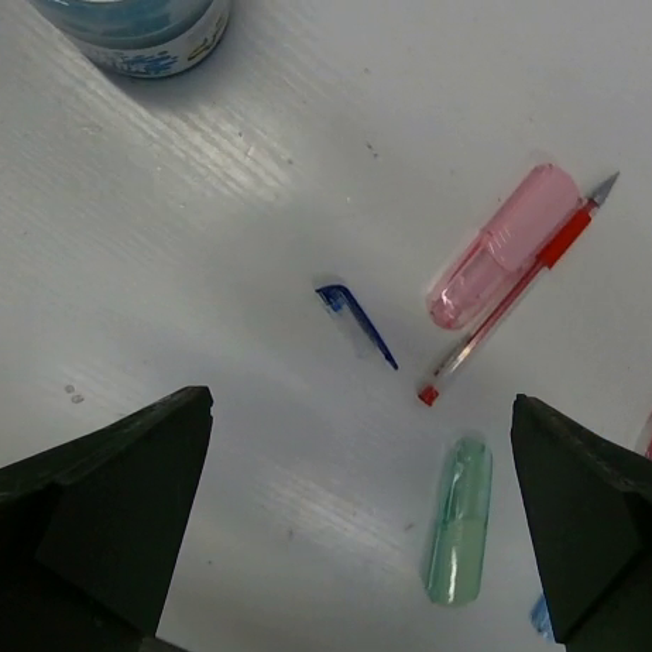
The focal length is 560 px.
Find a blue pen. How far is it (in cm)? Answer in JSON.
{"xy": [343, 306], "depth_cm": 24.3}
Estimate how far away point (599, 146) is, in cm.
25.3
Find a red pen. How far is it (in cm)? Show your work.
Pixel: (553, 250)
Edge pixels: (421, 400), (616, 179)
Size in pixels = sqrt((616 - 421)^2 + (400 - 179)^2) = 295 px
Real size ≈ 13.7 cm
Depth = focal length * real size / size in pixels = 560 * 13.7 / 295 = 26.0 cm
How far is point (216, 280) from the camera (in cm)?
23.0
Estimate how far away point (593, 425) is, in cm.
28.3
